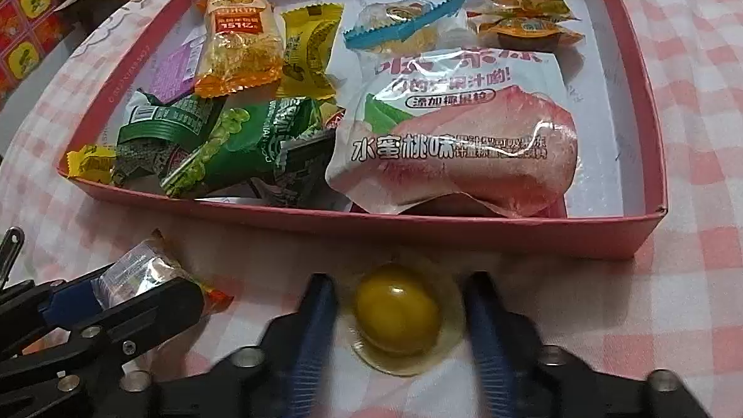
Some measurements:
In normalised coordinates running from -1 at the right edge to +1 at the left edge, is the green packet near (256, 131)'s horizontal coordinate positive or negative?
positive
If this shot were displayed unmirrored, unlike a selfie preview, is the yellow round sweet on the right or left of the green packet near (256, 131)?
right
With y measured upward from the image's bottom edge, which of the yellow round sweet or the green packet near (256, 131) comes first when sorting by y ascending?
the yellow round sweet
